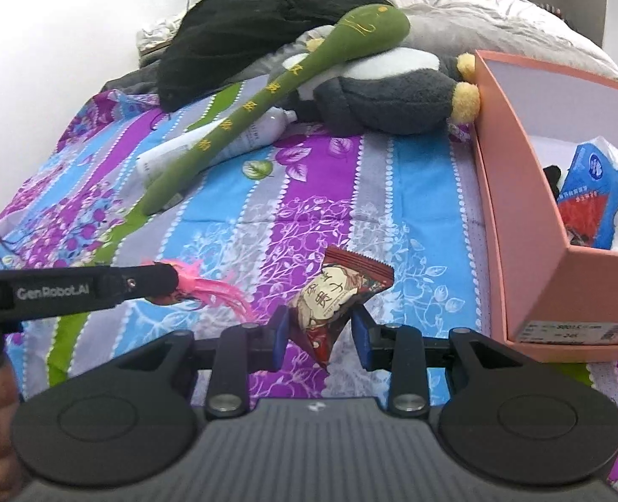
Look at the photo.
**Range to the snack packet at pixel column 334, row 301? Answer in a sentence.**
I'd estimate 0.137 m.

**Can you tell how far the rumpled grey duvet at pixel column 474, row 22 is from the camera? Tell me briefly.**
0.476 m.

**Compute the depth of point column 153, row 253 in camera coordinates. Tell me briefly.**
Somewhere near 0.316 m.

